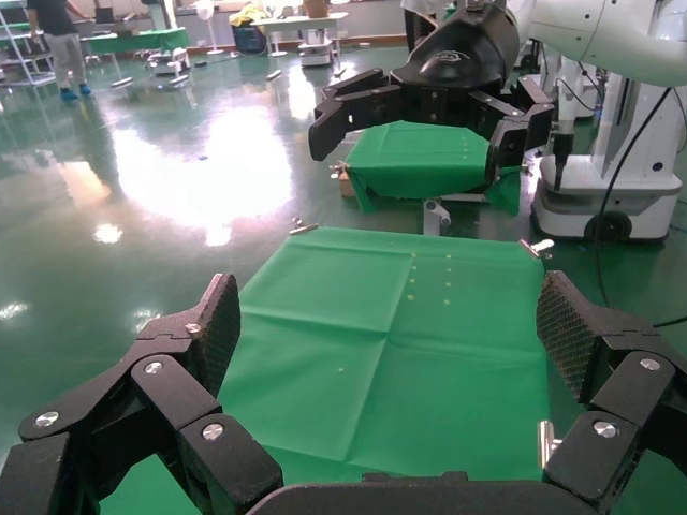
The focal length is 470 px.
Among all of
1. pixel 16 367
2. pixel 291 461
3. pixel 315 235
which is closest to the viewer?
pixel 291 461

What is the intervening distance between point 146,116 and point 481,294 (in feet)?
15.131

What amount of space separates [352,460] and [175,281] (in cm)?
191.4

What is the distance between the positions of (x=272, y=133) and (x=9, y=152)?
2.211m

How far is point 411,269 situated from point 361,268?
0.109 m

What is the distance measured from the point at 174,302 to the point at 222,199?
1.059 metres

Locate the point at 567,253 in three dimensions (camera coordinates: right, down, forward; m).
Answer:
(1.054, -0.018, 2.162)

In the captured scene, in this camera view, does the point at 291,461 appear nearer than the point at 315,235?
Yes

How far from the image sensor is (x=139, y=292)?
2289mm

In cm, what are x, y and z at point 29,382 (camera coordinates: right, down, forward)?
(-121.5, 48.5, 182.3)

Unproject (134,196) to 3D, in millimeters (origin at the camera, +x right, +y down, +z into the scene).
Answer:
(-1400, -407, 3173)

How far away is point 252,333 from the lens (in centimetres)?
85.5

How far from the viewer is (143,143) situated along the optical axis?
4034 mm

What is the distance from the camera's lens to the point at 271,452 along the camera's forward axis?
648mm

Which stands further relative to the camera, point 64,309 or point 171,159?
point 171,159

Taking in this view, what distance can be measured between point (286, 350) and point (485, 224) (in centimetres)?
185.4

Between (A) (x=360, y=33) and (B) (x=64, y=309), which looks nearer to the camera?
(B) (x=64, y=309)

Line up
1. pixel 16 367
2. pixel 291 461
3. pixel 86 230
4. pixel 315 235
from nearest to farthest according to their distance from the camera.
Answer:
pixel 291 461
pixel 315 235
pixel 16 367
pixel 86 230

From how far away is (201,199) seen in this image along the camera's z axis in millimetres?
3103

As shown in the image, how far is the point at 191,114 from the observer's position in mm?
4672

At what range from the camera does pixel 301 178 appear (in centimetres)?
328.7

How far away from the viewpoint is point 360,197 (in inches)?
66.95

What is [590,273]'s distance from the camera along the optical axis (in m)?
2.035
